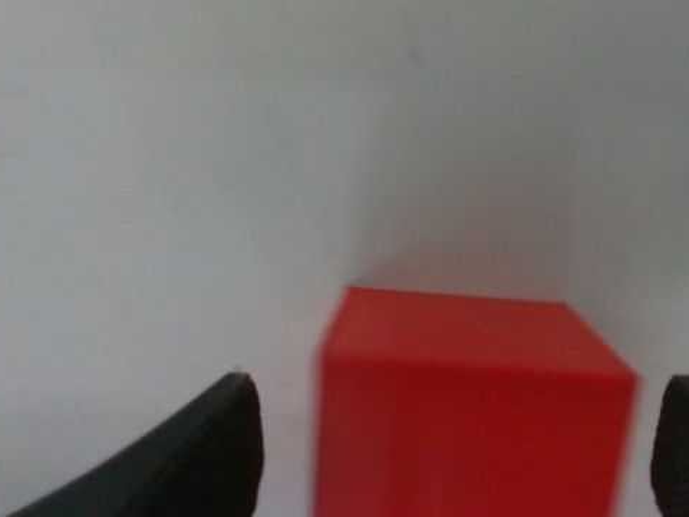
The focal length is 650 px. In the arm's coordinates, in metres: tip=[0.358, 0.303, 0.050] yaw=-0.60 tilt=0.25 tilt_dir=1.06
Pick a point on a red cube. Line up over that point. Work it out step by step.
Red cube: at (472, 402)
Going straight down, the gripper lands at: (455, 430)
Offset right in the picture ≈ 0.003 m
Offset up in the picture ≈ 0.006 m
Picture right, in the arm's axes = (cos(yaw), sin(yaw)) = (cos(-0.60), sin(-0.60)) = (0.825, -0.565)
Picture up, in the arm's axes = (-sin(yaw), cos(yaw)) = (0.565, 0.825)
Move = offset right × picture right + offset up × picture up = 0.003 × (0.825, -0.565) + 0.006 × (0.565, 0.825) = (0.006, 0.003) m
Goal = tip + move = (0.358, 0.303) + (0.006, 0.003) = (0.364, 0.306) m
Length of the move = √(0.006² + 0.003²) = 0.007 m
Lined up before the move (within 0.02 m)? 0.007 < 0.02, so yes
